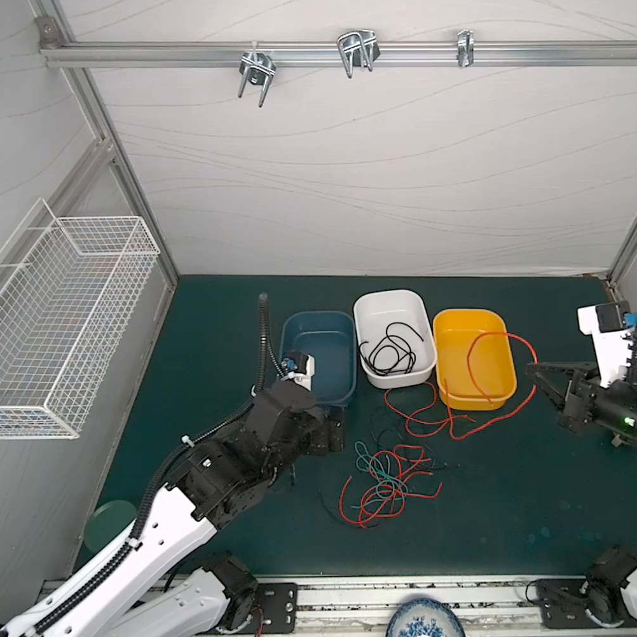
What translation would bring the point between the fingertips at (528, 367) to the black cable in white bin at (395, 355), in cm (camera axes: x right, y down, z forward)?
-15.7, 2.1, 46.1
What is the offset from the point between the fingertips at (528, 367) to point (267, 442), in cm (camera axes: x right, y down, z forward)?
-32.0, 7.6, -8.2
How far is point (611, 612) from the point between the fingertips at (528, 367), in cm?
38.7
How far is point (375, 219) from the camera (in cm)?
112.3
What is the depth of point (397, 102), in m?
0.91
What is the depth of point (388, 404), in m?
0.98
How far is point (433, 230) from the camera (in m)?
1.18
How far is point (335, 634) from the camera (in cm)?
73.3
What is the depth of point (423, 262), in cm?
122.6
